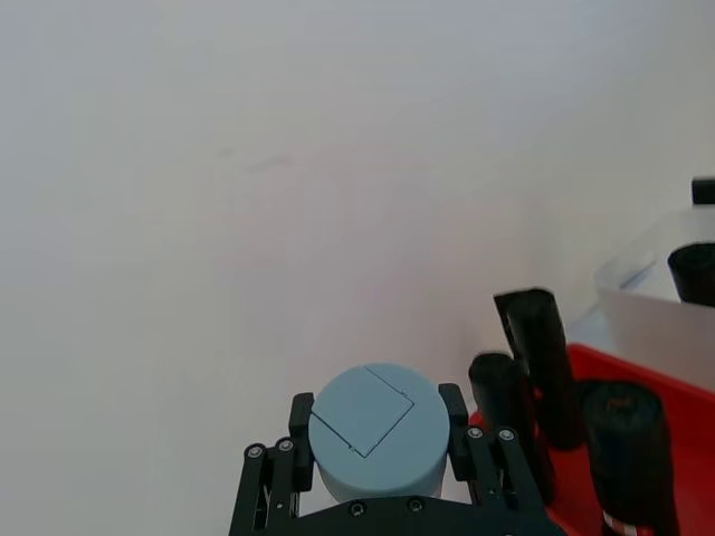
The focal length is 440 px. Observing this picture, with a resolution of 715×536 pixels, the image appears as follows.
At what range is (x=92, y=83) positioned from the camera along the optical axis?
307 mm

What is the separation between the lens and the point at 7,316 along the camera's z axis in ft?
1.011

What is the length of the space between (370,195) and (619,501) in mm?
303

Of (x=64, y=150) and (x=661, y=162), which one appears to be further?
(x=661, y=162)

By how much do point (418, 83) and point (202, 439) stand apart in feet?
1.272

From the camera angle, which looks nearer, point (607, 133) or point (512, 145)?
point (512, 145)

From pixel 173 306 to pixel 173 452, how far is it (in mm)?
132

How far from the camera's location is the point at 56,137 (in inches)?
11.93

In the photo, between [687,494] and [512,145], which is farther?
[512,145]

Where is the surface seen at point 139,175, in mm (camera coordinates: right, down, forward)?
(-166, -65, 331)

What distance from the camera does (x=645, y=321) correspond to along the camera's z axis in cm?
42.7

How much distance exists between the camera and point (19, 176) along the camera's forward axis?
0.297 metres

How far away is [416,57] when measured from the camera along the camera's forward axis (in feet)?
1.380

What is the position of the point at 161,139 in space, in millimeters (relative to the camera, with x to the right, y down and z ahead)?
(-151, -94, 334)

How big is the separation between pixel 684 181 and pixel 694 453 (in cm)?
45.0

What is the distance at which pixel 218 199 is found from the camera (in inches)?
14.21

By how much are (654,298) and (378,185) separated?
0.914 feet

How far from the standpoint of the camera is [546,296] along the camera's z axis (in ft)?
1.272

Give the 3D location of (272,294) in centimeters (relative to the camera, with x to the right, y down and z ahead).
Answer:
(-7.8, 2.9, 39.6)

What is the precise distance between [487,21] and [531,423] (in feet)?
1.277

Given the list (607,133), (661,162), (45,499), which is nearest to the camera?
(45,499)

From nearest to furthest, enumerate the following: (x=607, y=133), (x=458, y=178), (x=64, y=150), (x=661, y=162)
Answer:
(x=64, y=150), (x=458, y=178), (x=607, y=133), (x=661, y=162)

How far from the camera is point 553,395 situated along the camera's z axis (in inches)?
15.76
